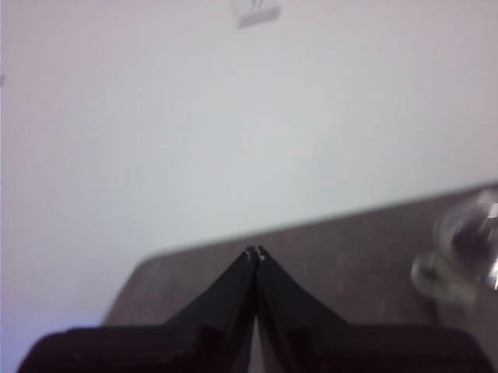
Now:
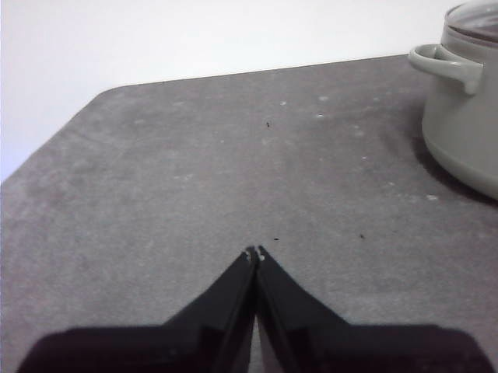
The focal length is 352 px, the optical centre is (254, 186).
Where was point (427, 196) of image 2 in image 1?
out of view
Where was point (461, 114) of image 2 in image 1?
[464, 322]
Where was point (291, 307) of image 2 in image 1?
on the gripper
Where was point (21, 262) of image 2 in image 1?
out of view
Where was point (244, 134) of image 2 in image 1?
hidden
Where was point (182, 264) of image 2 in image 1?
out of view
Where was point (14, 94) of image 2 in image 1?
[62, 278]
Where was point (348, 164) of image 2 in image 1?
hidden
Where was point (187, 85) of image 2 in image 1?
[215, 254]
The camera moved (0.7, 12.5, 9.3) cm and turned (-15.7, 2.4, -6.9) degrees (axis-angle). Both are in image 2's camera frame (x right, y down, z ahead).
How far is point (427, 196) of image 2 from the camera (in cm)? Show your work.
Same point in image 1: out of view, so can't triangulate
Estimated depth ≈ 34.0 cm
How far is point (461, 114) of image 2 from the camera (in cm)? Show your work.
Same point in image 1: (464, 322)
Lens distortion: small
With the camera's turn undone = (464, 322) rotated by (15.7, -2.4, 6.9) degrees = (420, 239)
Parallax in y = 239 − 114 = 125 px
Pixels from centre = 239 − 186 = 53 px
Depth = (focal length × move down − pixels from centre × move ahead) / parallax = (352 × 12.5 − 53 × 9.3) / 125 = (4400 − 492.9) / 125 = 3907.1 / 125 = 31.3 cm
